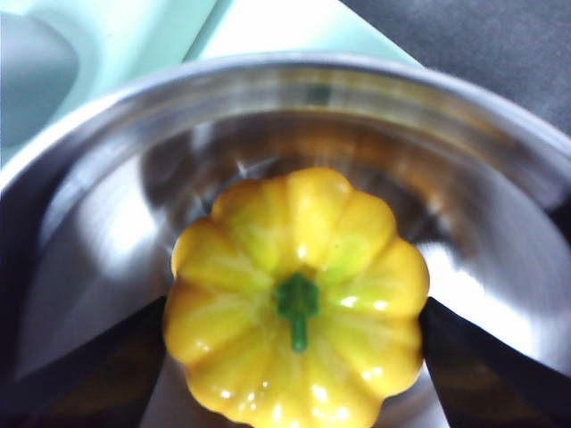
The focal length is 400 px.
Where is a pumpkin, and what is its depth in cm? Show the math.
Pixel: (299, 294)
Opposite edges: (169, 297), (426, 297)
Size in the image = 426 - 169 = 257 px
Actual size ≈ 7.0 cm
Depth = focal length * actual size / size in the image = 400 * 7.0 / 257 = 10.9 cm
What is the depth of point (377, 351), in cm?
10.4
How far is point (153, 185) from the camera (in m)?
0.15
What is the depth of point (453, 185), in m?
0.15
